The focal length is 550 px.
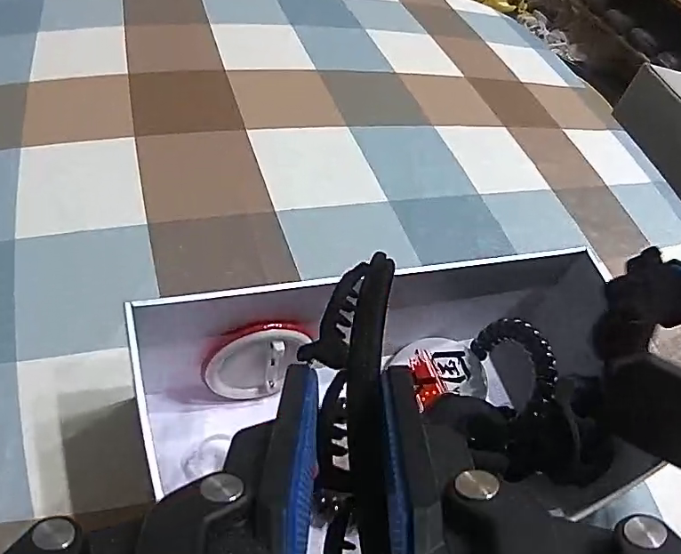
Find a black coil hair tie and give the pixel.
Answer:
(525, 362)

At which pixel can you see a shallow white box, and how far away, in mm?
(170, 326), 158 mm

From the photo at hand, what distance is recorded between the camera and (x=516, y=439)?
18.1 centimetres

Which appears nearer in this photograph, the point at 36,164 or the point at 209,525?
the point at 209,525

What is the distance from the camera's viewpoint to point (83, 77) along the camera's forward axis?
11.50 inches

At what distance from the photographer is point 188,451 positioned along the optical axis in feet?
0.607

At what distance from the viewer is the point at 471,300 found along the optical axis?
0.212m

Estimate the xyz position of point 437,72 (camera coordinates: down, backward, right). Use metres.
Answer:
(-0.158, -0.399, 0.075)

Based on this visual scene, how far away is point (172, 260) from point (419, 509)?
18.4cm

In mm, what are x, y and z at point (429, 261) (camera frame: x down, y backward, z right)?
(-7, -275, 45)

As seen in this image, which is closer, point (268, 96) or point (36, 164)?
point (36, 164)

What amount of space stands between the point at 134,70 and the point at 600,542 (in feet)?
1.104

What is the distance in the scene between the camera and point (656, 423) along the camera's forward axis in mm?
90

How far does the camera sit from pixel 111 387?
7.56 inches

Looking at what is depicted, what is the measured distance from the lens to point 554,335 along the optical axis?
0.234m

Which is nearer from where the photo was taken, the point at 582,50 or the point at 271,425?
the point at 271,425

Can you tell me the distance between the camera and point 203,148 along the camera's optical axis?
281 mm

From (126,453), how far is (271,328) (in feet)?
0.236

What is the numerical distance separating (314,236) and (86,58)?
197 mm
